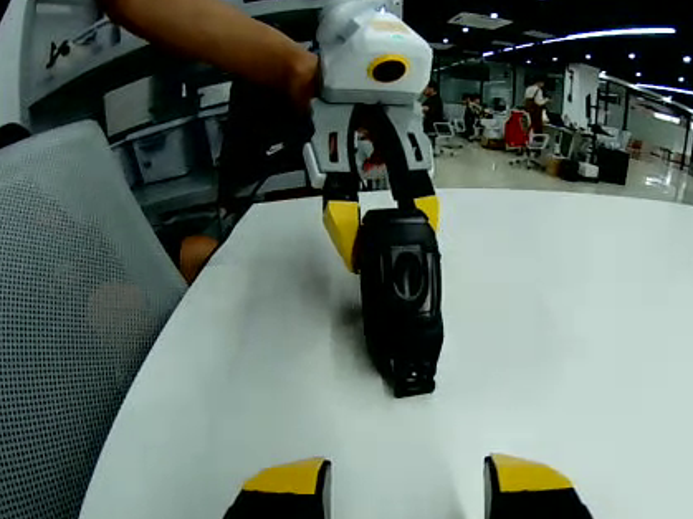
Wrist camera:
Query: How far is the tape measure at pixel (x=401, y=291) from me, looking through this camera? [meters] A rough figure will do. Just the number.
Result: 0.19
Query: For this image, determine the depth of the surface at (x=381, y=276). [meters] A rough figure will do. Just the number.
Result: 0.19
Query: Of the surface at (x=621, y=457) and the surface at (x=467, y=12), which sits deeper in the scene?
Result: surface at (x=467, y=12)
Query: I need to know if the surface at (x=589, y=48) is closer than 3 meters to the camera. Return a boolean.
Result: false
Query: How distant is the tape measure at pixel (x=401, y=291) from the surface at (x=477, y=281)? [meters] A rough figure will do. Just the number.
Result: 0.14
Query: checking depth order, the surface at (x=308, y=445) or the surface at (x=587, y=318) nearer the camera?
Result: surface at (x=308, y=445)
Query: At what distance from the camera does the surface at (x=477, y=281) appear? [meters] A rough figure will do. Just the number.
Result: 0.29
